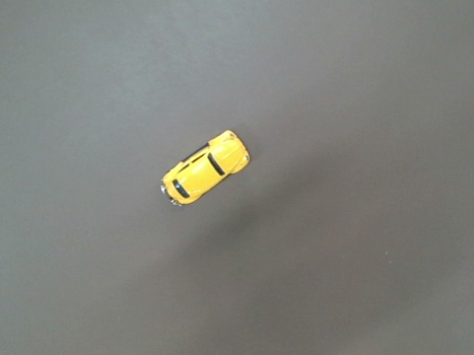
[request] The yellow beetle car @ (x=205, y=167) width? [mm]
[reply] ~43 millimetres
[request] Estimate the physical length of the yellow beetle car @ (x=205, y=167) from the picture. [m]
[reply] ~0.110 metres
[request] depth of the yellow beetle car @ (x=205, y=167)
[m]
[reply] ~0.446 metres
